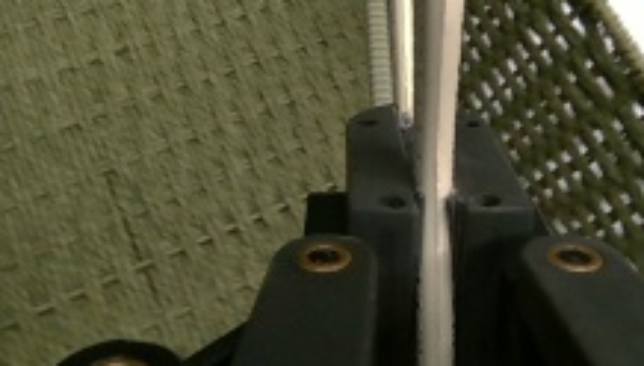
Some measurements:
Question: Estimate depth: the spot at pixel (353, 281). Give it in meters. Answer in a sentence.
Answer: Looking through the camera, the spot at pixel (353, 281) is about 0.072 m away.

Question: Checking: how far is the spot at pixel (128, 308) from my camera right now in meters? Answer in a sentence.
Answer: The distance from the camera to the spot at pixel (128, 308) is 0.272 m.

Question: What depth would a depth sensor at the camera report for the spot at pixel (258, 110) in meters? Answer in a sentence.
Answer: From the viewpoint of this photo, the spot at pixel (258, 110) is 0.309 m away.

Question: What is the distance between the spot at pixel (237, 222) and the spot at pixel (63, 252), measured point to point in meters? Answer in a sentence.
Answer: The spot at pixel (237, 222) and the spot at pixel (63, 252) are 0.072 m apart.

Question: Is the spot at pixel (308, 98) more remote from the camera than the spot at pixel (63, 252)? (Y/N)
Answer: Y

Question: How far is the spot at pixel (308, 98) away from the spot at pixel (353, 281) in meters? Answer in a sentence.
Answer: The estimated distance from the spot at pixel (353, 281) to the spot at pixel (308, 98) is 0.250 m.

